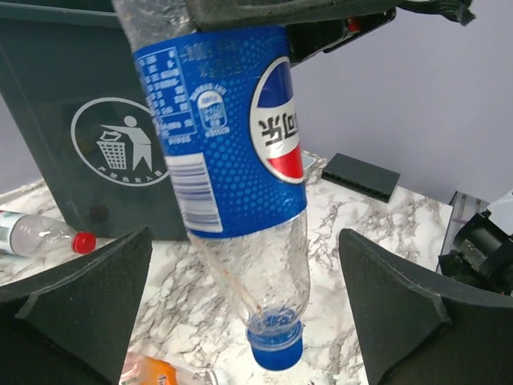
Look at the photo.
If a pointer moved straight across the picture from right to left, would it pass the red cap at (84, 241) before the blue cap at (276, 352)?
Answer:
No.
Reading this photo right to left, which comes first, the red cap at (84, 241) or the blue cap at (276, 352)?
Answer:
The blue cap.
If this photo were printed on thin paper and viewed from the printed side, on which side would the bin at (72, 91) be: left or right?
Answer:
Left.
